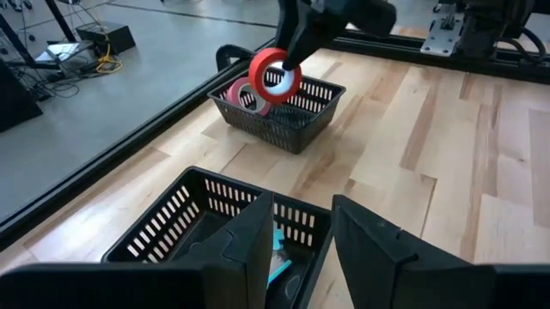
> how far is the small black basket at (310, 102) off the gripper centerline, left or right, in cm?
3.7 cm right, roughly.
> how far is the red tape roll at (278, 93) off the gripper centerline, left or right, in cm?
1.0 cm left, roughly.
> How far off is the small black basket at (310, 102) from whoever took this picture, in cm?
Looks like 40.6 cm.
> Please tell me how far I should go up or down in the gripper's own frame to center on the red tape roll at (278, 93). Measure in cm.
Approximately 1.1 cm up.
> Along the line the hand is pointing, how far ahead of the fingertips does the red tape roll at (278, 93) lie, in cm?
Estimated 25.3 cm.
